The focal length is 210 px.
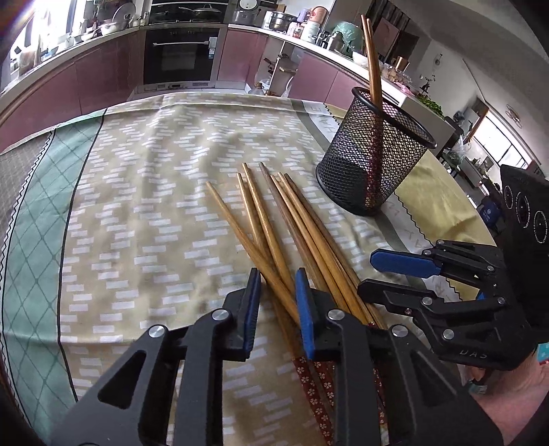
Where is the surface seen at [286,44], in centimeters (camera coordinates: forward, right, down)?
(121.8, 7.2, -138.6)

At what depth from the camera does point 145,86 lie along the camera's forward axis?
1.58 m

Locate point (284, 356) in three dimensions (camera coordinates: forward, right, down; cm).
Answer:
(10.6, 0.5, 7.9)

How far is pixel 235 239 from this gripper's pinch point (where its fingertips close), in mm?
39

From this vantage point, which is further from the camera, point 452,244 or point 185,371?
point 452,244

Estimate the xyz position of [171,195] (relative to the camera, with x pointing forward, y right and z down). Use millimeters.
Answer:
(148, -81, -20)

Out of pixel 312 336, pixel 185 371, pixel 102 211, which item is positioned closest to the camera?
pixel 185 371

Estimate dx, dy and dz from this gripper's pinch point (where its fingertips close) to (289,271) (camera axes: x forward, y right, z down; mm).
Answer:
(10, 9, -1)

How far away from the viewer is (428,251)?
0.14 metres

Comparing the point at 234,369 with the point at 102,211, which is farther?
the point at 102,211

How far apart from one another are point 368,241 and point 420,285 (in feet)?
0.24

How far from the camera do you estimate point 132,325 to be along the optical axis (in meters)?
0.09

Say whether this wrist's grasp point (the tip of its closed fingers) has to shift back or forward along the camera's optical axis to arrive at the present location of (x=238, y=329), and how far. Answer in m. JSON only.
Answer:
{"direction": "back", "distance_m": 0.055}

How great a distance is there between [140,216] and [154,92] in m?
2.38

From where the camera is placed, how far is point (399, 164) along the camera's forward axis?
0.485ft

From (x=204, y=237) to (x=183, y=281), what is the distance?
0.03 m

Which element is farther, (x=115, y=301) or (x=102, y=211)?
(x=102, y=211)

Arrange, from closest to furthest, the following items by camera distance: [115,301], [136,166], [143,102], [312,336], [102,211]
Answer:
1. [312,336]
2. [115,301]
3. [102,211]
4. [136,166]
5. [143,102]

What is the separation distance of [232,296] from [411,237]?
0.20 metres

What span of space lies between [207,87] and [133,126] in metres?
2.32

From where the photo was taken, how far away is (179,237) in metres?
0.13

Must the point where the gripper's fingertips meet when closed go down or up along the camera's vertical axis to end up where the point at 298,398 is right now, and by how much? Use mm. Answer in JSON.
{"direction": "down", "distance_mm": 68}

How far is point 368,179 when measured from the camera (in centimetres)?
16.8

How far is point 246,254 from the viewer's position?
0.14m

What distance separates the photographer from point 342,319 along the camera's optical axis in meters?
0.07

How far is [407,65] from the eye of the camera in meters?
0.83

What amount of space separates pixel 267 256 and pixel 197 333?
79 mm
